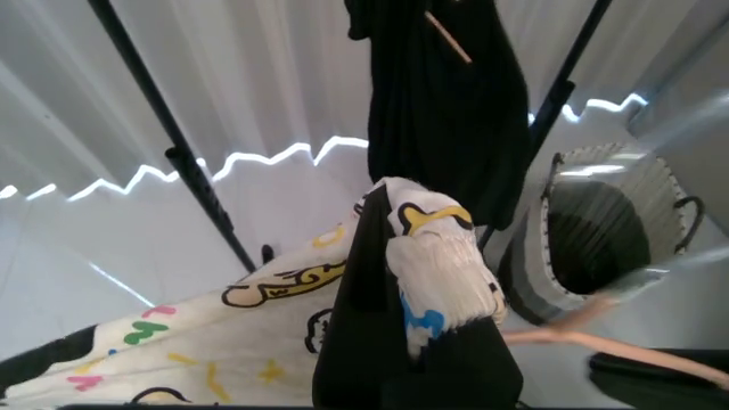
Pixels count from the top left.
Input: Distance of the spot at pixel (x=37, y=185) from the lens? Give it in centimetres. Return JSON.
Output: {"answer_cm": 137.8}
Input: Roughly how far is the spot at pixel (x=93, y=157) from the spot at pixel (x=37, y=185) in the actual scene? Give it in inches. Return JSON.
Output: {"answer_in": 11.1}
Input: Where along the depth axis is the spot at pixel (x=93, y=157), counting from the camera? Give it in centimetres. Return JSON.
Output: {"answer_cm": 132.2}
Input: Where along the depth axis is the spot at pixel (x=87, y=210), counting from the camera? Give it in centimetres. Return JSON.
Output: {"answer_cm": 139.3}
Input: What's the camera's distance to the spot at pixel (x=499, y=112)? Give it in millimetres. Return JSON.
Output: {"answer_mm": 550}
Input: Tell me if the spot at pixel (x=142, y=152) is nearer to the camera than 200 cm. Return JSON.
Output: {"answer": true}
